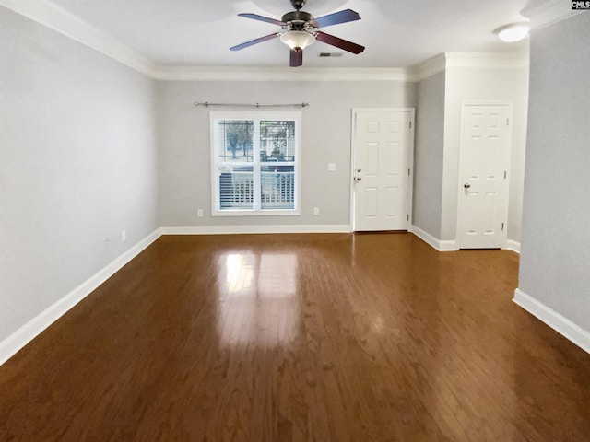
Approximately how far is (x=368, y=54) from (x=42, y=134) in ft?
13.2

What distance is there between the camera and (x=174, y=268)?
16.4 ft

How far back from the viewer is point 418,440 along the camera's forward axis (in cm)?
201

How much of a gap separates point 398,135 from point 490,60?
178 cm

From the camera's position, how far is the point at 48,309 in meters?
3.39

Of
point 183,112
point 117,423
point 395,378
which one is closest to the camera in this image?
point 117,423

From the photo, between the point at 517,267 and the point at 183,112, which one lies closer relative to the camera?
the point at 517,267

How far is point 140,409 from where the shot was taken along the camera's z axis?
2.26 metres

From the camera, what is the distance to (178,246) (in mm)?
6125

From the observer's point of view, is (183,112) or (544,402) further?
(183,112)

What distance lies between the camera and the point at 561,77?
326 centimetres

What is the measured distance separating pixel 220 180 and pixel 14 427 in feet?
16.9

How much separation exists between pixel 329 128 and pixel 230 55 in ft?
6.48

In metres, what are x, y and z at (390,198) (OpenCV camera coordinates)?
(1.56, -0.37, 7.02)

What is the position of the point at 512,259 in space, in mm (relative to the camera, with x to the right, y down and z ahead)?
(2727, 481, 5383)

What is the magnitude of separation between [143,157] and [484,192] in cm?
471

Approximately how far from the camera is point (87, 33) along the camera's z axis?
4.11 metres

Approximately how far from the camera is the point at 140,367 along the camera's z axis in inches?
106

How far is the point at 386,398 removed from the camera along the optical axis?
2367 mm

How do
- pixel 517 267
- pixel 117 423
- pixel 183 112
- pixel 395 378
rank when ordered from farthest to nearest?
1. pixel 183 112
2. pixel 517 267
3. pixel 395 378
4. pixel 117 423

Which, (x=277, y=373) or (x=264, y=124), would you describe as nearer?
(x=277, y=373)

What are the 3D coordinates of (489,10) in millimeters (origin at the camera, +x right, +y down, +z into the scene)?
(1693, -1829, 3721)

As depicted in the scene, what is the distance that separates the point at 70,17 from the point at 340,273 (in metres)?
3.57
